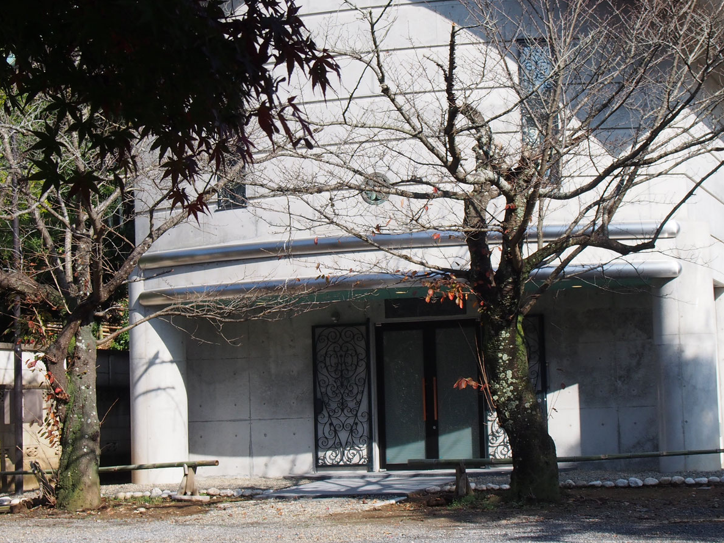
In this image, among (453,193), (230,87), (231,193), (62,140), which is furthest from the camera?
(231,193)

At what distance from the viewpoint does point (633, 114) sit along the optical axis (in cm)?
1506

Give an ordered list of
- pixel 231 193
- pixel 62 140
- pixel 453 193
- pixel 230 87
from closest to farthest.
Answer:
pixel 230 87 → pixel 453 193 → pixel 62 140 → pixel 231 193

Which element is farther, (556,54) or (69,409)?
(69,409)

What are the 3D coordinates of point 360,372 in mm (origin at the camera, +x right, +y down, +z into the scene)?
(-14, 1573, 17934)

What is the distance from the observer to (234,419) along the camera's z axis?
18.3 m

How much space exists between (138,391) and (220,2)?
13.0 m

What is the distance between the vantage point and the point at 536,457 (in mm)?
12611

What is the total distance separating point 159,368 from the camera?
57.4 feet

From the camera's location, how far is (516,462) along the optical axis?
42.0ft

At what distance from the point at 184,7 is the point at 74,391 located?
10.6 m

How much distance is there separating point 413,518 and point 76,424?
14.8 ft

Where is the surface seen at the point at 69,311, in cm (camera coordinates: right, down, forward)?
(-358, 49, 1427)

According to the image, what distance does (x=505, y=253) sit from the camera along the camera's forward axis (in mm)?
12132

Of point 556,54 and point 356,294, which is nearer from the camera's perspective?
point 556,54

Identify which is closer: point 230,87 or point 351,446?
point 230,87

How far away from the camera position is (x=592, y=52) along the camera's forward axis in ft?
42.3

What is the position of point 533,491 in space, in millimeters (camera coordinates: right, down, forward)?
(1888, 2429, 12674)

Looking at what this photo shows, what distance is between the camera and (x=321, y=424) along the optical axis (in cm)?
1796

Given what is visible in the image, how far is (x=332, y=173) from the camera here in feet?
47.3

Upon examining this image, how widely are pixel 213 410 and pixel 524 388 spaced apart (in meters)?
7.32

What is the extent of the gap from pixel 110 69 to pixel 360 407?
1349 centimetres

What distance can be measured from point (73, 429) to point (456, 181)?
19.5ft
